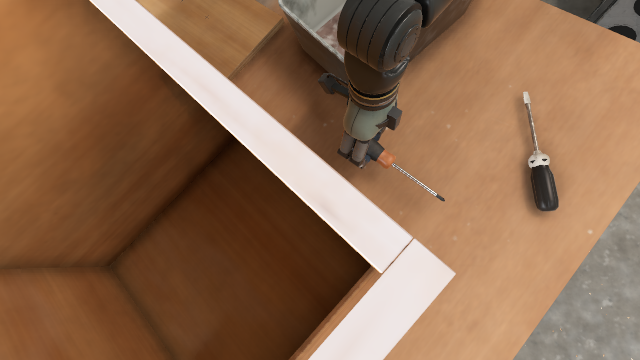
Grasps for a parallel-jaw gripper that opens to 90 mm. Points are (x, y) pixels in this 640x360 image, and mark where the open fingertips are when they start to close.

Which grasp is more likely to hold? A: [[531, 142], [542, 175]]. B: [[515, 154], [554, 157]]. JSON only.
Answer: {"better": "B", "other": "too_narrow"}

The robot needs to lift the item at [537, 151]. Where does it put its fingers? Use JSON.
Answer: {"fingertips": [[518, 163], [552, 164]]}

